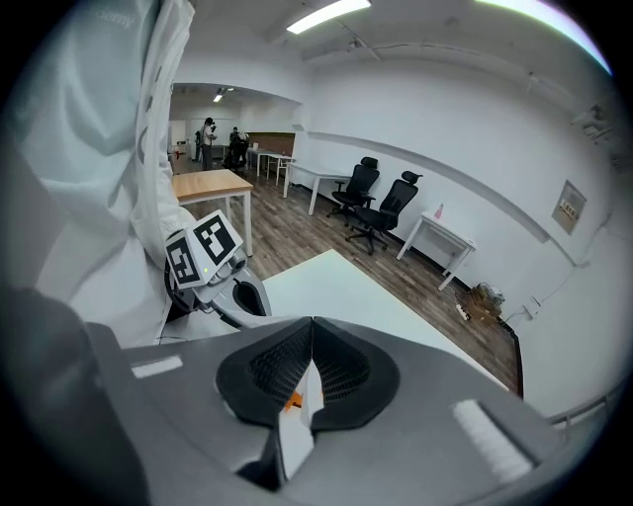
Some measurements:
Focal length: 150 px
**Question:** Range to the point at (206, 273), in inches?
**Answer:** 6.0 in.

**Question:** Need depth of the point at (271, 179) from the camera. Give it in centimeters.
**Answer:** 388.5 cm.

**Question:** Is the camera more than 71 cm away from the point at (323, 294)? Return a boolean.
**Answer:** false

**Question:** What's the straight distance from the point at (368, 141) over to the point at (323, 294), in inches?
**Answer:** Around 105.5 in.

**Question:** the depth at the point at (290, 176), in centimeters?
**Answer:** It's roughly 362.8 cm from the lens.

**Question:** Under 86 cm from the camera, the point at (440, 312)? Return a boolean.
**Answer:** false

